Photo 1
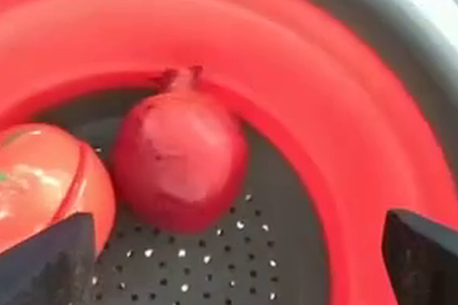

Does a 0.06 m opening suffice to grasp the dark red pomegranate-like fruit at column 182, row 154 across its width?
yes
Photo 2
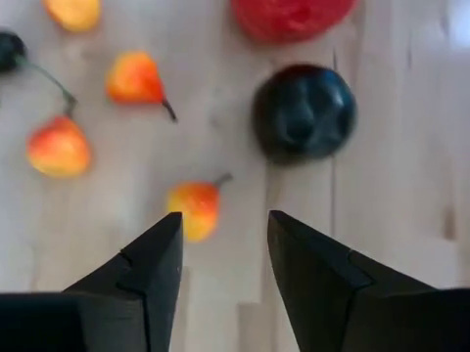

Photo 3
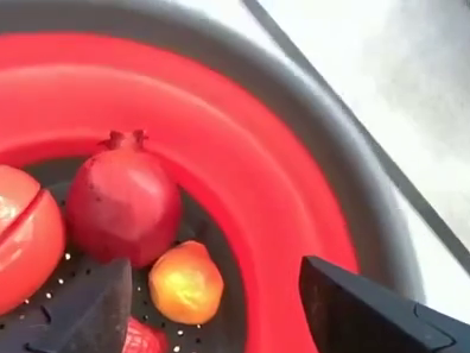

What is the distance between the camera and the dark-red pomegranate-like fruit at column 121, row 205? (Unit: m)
about 0.141 m
